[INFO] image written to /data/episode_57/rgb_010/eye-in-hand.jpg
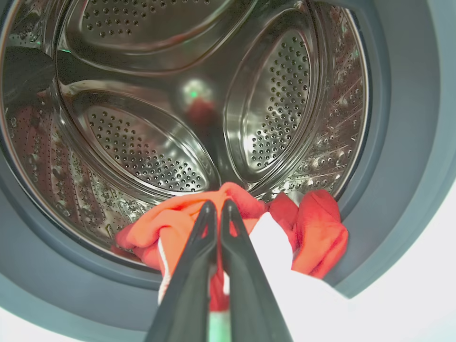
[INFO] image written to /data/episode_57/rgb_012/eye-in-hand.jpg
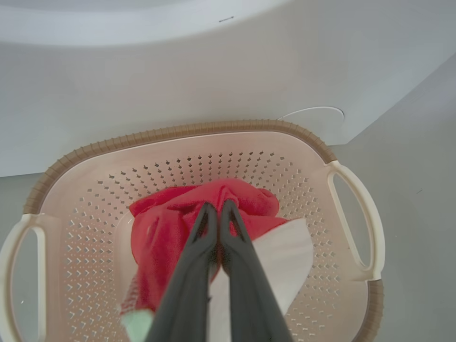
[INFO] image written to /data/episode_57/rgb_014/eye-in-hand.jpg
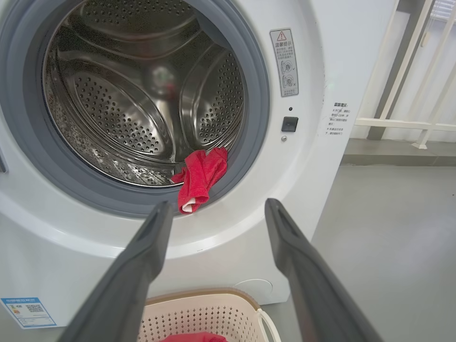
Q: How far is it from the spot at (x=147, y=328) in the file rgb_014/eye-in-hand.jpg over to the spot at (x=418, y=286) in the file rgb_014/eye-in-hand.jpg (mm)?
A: Roughly 768 mm.
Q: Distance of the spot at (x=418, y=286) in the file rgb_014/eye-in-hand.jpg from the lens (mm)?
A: Roughly 658 mm.
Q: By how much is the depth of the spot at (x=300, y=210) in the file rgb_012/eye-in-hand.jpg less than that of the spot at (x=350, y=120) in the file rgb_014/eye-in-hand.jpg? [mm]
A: 100 mm.
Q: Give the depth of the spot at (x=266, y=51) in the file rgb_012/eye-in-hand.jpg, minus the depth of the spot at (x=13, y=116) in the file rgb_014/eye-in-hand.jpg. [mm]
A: -74 mm.
